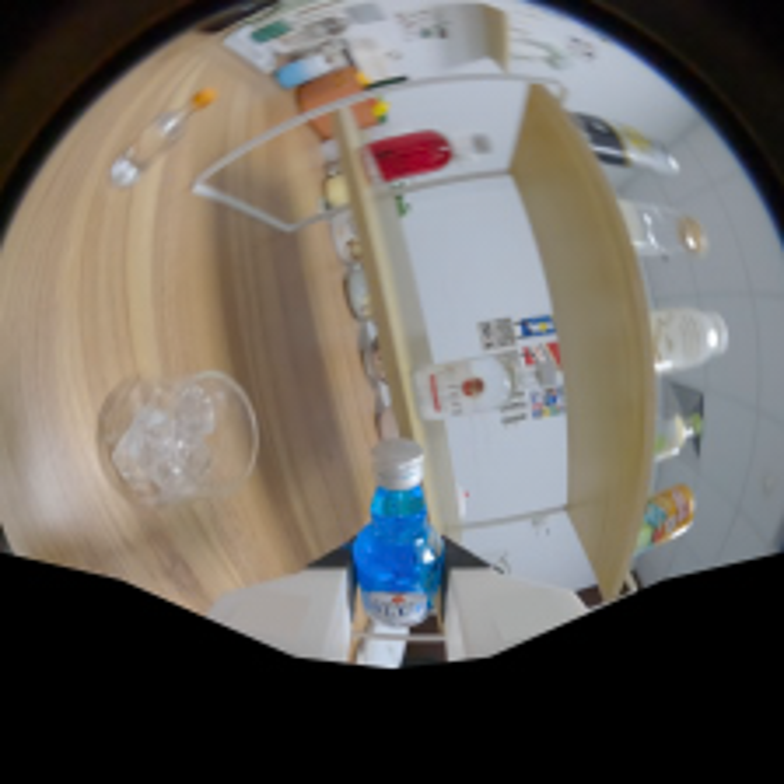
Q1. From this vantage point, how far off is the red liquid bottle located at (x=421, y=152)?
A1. 0.167 meters

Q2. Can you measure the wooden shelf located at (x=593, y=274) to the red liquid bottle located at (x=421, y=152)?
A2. 0.161 meters

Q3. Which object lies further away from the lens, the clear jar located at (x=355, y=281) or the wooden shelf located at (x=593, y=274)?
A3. The clear jar

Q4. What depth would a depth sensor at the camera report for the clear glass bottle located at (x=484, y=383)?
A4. 0.188 meters

